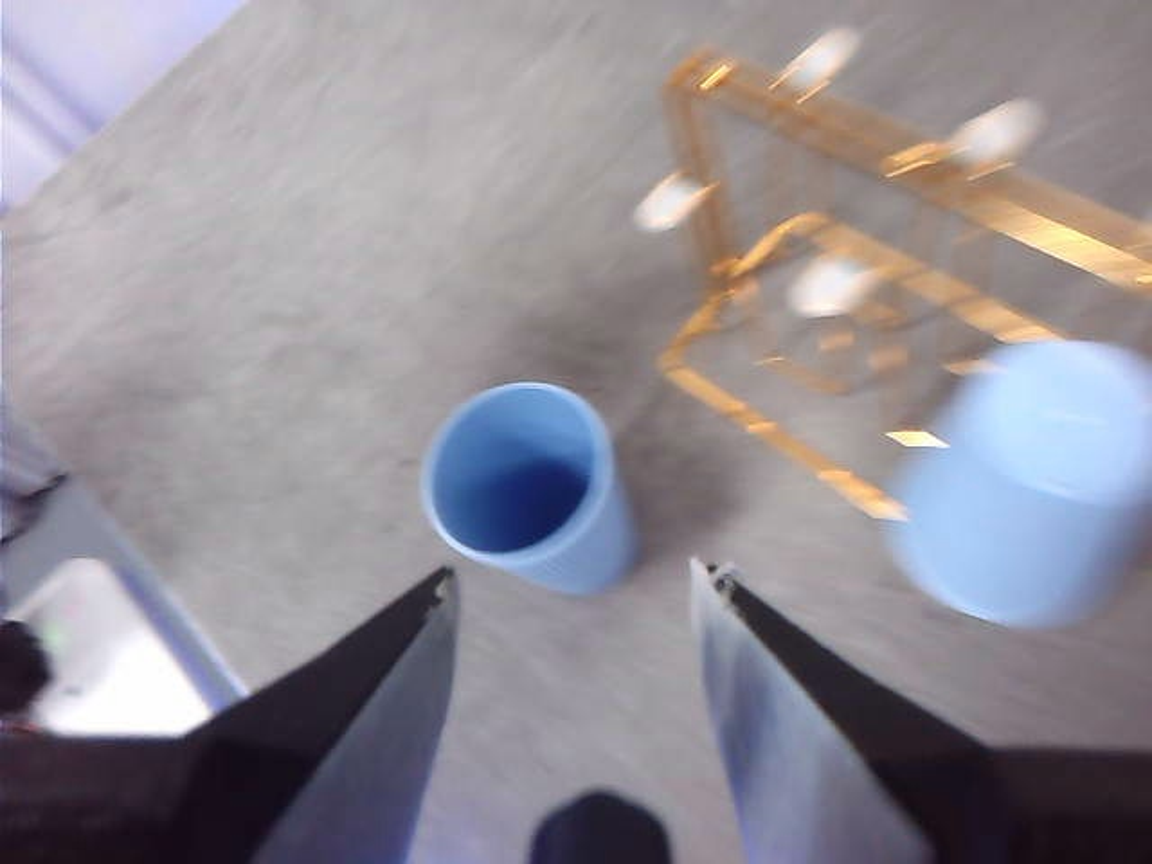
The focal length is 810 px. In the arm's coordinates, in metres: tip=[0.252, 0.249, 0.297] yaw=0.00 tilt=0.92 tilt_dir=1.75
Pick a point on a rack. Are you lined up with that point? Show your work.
Rack: at (848, 287)
Going straight down, the gripper lands at: (721, 792)
Offset right in the picture ~ 0.070 m
Offset up in the picture ~ 0.152 m
Picture right, in the arm's axes = (cos(yaw), sin(yaw)) = (cos(0.00), sin(0.00)) = (1.000, 0.000)
Picture up, in the arm's axes = (-sin(yaw), cos(yaw)) = (0.000, 1.000)
Move = offset right * picture right + offset up * picture up = 0.070 * (1.000, 0.000) + 0.152 * (0.000, 1.000) = (0.070, 0.152) m
New position = tip + move = (0.252, 0.249) + (0.070, 0.152) = (0.322, 0.401) m
Distance to move = sqrt(0.070**2 + 0.152**2) = 0.167 m
Lined up (within 0.02 m)? 0.167 >= 0.02, so no
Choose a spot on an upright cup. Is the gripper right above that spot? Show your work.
Upright cup: at (524, 486)
Going straight down, the gripper lands at: (721, 792)
Offset right in the picture ~ -0.086 m
Offset up in the picture ~ 0.141 m
Picture right, in the arm's axes = (cos(yaw), sin(yaw)) = (cos(0.00), sin(0.00)) = (1.000, 0.000)
Picture up, in the arm's axes = (-sin(yaw), cos(yaw)) = (0.000, 1.000)
Move = offset right * picture right + offset up * picture up = -0.086 * (1.000, 0.000) + 0.141 * (0.000, 1.000) = (-0.086, 0.141) m
New position = tip + move = (0.252, 0.249) + (-0.086, 0.141) = (0.166, 0.390) m
Distance to move = sqrt((-0.086)**2 + 0.141**2) = 0.165 m
Lined up (within 0.02 m)? 0.165 >= 0.02, so no
